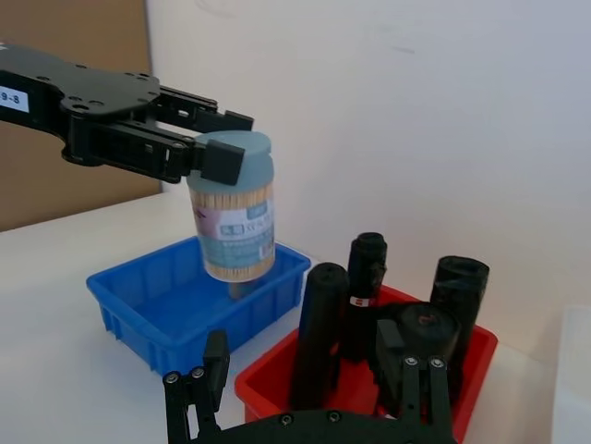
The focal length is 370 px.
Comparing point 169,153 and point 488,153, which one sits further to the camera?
point 488,153

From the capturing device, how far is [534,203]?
420 mm

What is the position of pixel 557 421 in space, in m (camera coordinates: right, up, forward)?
(0.276, -0.208, 0.379)

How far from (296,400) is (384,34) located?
0.453 metres

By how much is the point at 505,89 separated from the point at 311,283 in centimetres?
31.8

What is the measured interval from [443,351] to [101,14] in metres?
0.805

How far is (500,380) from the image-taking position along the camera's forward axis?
17.03 inches

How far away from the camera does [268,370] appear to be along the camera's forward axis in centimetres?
34.3

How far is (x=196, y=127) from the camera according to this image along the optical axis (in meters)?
0.234

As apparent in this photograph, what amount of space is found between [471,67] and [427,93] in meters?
0.058

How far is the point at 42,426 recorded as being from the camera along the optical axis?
1.150 ft

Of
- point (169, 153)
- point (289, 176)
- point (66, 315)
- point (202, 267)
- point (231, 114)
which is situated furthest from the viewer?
point (289, 176)

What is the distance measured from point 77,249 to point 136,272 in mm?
225

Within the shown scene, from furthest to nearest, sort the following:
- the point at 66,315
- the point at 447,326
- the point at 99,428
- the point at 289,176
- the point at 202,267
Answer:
the point at 289,176 > the point at 202,267 > the point at 66,315 > the point at 99,428 > the point at 447,326

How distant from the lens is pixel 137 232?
2.302 feet

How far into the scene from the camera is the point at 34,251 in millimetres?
615

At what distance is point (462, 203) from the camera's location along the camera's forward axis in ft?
1.550

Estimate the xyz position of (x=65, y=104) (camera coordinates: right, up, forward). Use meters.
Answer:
(-0.095, 0.049, 0.149)

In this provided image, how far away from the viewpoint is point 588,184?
0.383 m

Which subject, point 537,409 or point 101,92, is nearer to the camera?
point 101,92

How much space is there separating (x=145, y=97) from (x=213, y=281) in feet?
1.369

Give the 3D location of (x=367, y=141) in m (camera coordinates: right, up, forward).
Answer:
(0.107, 0.118, 0.533)

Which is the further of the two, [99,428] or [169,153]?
[99,428]
